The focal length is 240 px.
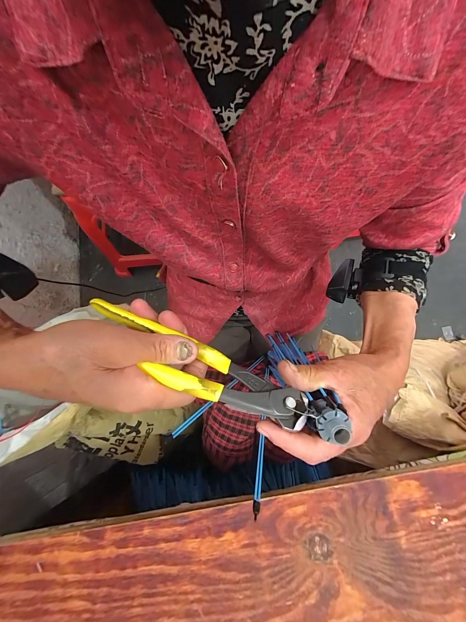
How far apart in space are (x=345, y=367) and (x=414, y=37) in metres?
0.210

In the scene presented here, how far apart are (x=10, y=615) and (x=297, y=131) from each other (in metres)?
0.572

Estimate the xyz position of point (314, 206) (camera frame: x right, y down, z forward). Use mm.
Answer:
(70, -90, 205)

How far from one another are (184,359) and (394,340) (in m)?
0.211

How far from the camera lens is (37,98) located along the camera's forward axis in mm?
145

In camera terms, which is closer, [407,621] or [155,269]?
[407,621]

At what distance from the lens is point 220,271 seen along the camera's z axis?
310 millimetres

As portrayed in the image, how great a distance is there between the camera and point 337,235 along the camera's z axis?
0.813ft

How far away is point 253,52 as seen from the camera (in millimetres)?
120

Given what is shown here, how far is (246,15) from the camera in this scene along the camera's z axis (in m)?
0.109

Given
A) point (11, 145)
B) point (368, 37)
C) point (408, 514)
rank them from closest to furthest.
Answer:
point (368, 37)
point (11, 145)
point (408, 514)

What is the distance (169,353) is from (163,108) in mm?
147

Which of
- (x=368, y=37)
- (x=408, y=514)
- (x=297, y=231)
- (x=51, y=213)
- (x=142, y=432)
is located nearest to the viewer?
(x=368, y=37)

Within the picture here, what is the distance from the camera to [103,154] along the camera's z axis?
17.0cm

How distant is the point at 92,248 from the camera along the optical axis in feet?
4.093

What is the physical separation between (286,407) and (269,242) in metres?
0.163

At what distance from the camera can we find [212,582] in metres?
0.273

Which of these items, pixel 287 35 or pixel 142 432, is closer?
pixel 287 35

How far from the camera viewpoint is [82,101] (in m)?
0.151

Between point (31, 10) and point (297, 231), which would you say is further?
point (297, 231)

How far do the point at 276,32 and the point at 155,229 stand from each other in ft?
0.559

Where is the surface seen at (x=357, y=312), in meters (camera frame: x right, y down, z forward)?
(0.582, 0.006, 1.109)

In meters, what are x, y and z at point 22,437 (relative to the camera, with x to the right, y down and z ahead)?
(-0.376, 0.226, 0.425)
